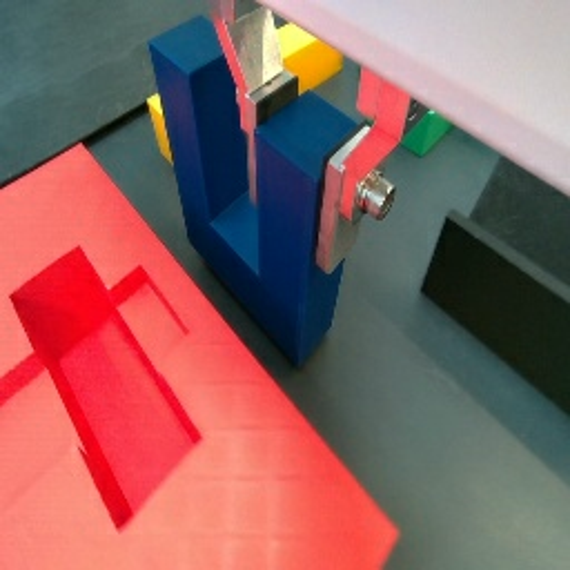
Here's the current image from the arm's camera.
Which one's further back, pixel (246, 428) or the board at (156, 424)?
The board at (156, 424) is further.

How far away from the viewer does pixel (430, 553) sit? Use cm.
About 15.2 centimeters from the camera.

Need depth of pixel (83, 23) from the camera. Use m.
Roughly 0.297 meters from the viewpoint.

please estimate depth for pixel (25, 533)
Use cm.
About 11.1 centimeters.

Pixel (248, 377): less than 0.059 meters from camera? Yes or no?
no

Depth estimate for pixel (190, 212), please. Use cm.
It's about 21.7 centimeters away.

